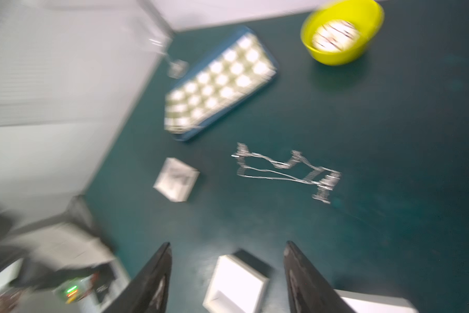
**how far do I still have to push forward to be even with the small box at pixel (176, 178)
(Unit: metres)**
Roughly 0.265 metres.

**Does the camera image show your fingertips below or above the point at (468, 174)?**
Below.

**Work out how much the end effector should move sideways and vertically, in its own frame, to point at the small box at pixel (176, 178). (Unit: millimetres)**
Left by 109 millimetres and down by 136 millimetres.

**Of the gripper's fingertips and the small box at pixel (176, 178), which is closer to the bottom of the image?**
The gripper's fingertips.

